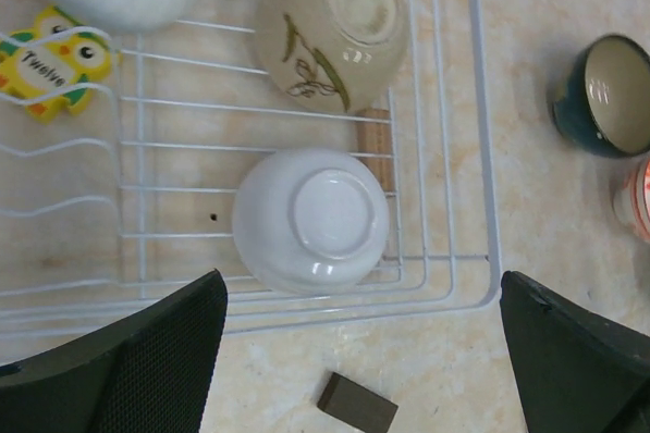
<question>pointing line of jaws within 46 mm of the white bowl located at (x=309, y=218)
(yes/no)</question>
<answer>No</answer>
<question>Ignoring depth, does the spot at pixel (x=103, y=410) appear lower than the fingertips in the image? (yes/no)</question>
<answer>Yes</answer>
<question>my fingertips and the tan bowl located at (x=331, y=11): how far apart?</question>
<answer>218 mm</answer>
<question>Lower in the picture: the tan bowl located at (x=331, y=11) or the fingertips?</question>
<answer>The fingertips</answer>
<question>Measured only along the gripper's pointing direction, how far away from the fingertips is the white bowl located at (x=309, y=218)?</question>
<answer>110 mm</answer>
